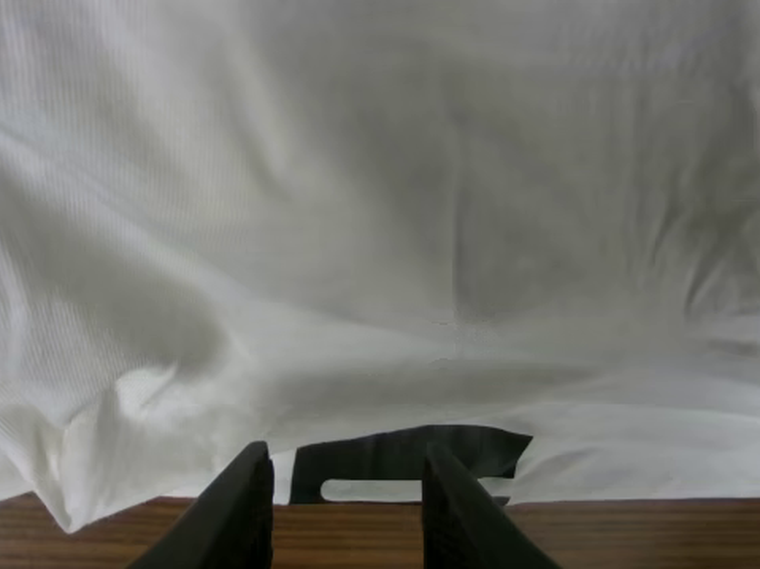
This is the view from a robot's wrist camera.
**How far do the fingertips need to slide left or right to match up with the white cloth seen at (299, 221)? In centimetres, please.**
1.3 centimetres left

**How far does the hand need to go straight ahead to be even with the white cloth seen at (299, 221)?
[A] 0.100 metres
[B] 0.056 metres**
[B]

